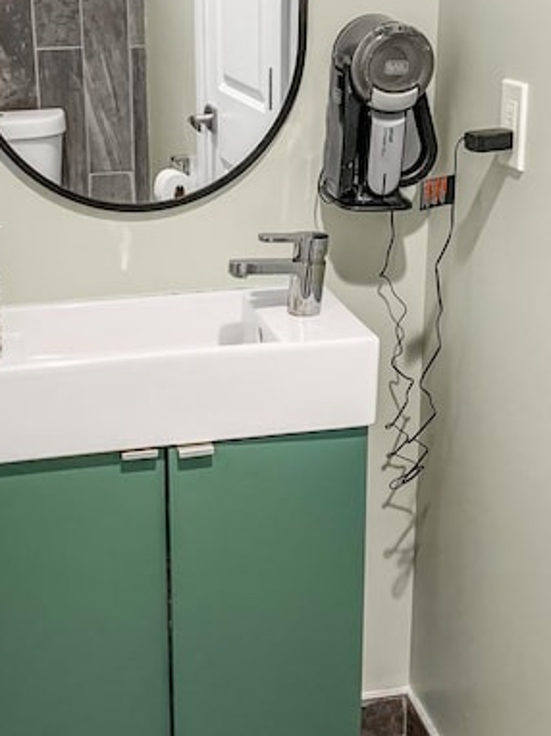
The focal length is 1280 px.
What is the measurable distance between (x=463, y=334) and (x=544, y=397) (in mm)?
295

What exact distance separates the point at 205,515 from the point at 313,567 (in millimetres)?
202

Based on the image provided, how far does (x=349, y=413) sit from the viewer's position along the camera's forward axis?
193 cm

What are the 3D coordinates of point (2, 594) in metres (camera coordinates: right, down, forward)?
(-0.40, 0.33, 1.89)

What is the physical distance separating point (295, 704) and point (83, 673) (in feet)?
1.15

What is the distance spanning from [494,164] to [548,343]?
294mm

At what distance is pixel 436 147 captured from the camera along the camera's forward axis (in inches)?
77.3

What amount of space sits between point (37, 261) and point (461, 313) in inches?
26.7

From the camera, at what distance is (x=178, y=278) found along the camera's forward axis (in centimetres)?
209

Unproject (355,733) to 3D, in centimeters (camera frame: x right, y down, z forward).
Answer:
(13, 59, 214)

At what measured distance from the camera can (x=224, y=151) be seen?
2.03 metres

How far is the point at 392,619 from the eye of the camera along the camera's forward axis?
2.41m

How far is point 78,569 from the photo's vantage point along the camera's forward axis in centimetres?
191

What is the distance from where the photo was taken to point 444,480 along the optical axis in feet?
7.19

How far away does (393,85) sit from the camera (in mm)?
1866

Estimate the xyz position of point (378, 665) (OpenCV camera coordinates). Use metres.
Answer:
(0.19, 0.55, 2.44)

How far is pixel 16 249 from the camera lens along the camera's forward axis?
6.58 ft

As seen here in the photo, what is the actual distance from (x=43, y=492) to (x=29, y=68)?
2.08 ft
